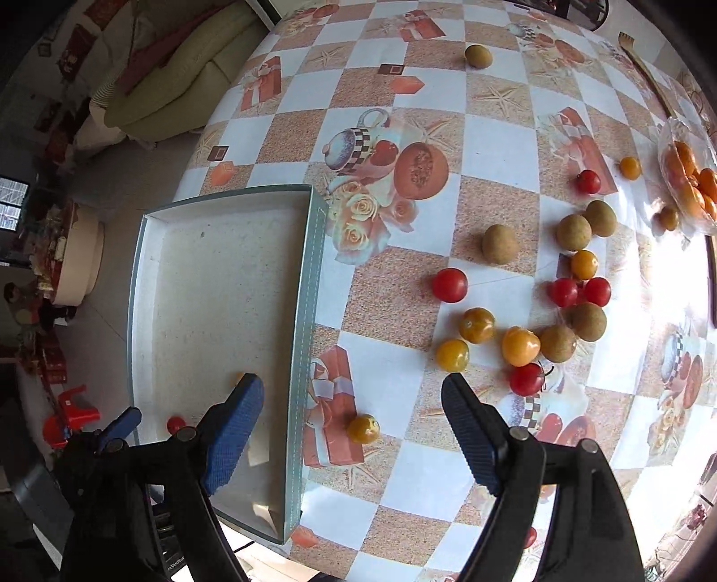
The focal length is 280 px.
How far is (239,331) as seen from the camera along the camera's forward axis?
216 mm

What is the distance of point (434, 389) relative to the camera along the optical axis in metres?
0.175

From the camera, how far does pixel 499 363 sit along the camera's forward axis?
163mm

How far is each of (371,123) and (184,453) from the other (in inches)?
9.94

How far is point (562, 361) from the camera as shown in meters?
0.135

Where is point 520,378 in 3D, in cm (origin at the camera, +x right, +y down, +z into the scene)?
(10.5, 4.5, 14.5)

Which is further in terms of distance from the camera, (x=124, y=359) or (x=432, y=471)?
(x=124, y=359)

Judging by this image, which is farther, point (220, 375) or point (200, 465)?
point (220, 375)

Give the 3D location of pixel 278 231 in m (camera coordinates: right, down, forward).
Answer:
(-0.059, -0.060, 0.214)

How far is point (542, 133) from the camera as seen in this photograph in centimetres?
15.6

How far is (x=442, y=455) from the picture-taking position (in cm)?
16.9

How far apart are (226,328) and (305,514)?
0.184m

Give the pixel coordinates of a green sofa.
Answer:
(179, 75)

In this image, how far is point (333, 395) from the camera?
196 millimetres

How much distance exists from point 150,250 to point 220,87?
0.862 meters

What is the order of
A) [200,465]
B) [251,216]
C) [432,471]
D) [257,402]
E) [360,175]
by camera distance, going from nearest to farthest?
1. [200,465]
2. [257,402]
3. [432,471]
4. [360,175]
5. [251,216]

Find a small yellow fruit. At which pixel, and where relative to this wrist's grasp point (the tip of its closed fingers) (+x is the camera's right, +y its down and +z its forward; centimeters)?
(363, 428), offset (0.7, 4.5, 4.2)

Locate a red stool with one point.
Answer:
[72,409]

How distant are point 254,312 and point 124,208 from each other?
188.5 centimetres

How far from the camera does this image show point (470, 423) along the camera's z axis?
0.081 m
